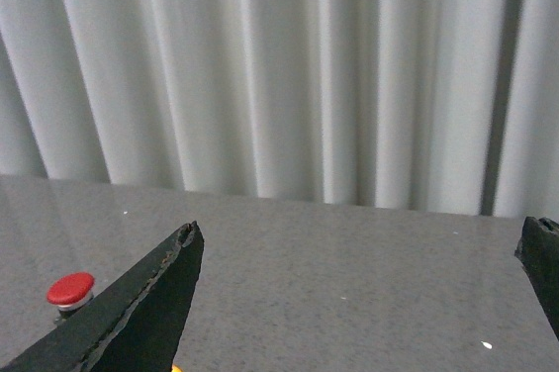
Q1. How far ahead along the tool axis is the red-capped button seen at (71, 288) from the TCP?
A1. 17.2 cm

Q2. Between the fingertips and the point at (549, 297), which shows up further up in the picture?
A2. The fingertips

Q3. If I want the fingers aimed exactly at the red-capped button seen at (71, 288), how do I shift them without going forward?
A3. Left: 23.8 cm and down: 23.0 cm

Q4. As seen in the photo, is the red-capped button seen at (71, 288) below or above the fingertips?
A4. Below

